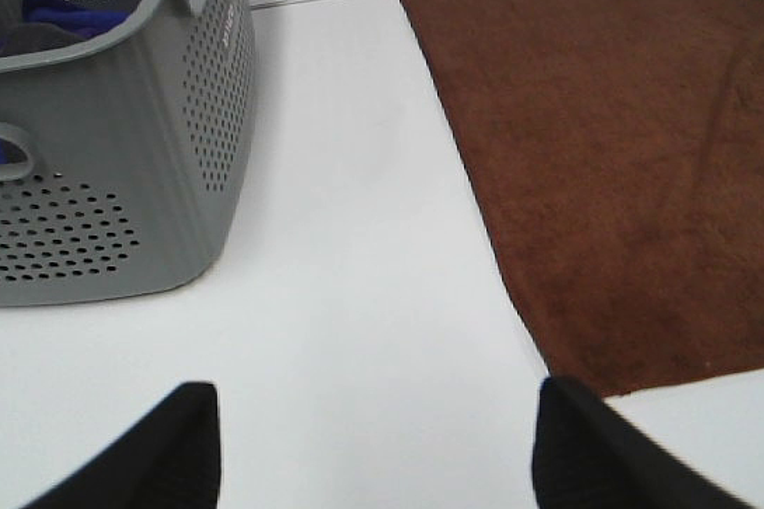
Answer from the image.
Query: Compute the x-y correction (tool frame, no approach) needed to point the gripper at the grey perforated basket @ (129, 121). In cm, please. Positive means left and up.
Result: [+12.1, +0.6]
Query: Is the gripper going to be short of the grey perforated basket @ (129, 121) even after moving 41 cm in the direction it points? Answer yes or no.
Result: No.
